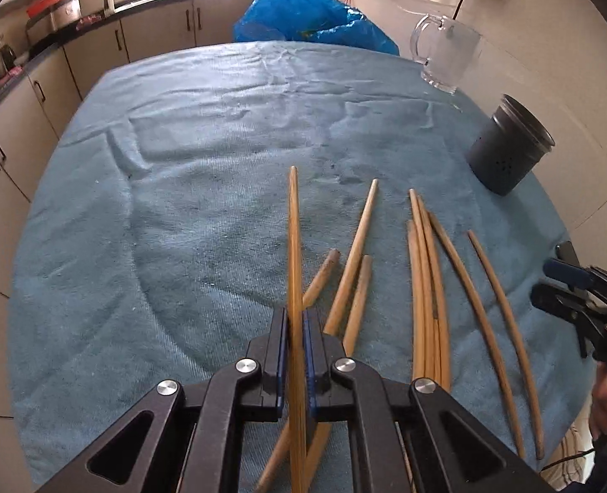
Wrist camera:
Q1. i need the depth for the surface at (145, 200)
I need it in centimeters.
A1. 17

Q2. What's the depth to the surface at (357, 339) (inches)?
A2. 6

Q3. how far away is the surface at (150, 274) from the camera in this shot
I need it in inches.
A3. 6

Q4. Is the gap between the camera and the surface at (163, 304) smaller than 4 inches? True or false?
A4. False

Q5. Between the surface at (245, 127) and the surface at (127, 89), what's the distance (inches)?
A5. 9

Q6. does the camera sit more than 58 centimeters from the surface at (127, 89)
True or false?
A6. False

